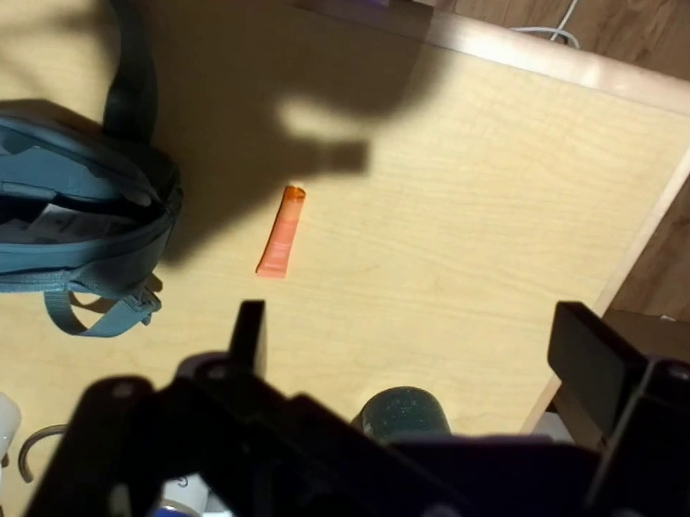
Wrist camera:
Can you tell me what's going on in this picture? A dark gripper hovers over a table holding several objects, with shadows falling across its surface.
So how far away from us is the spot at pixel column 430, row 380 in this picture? roughly 59.9cm
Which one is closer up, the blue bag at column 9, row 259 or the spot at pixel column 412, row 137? the blue bag at column 9, row 259
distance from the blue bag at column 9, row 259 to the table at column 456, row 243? roughly 37.5cm
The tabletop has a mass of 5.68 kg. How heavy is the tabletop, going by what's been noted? The tabletop has a mass of 5.68 kg.
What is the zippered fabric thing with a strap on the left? A bag
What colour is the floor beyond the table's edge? Brown
